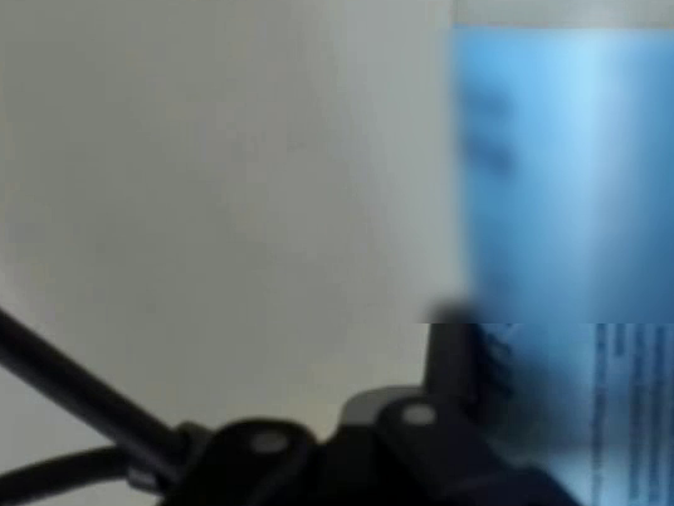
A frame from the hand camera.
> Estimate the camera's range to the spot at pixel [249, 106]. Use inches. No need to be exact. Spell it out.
eleven inches
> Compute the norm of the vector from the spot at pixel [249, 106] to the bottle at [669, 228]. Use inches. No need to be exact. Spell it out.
seven inches
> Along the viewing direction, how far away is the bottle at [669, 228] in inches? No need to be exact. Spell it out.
five inches
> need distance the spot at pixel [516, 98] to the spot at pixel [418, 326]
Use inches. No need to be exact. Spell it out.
seven inches
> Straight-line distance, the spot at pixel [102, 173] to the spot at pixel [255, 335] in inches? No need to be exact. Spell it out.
three inches
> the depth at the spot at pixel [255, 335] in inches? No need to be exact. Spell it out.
thirteen inches
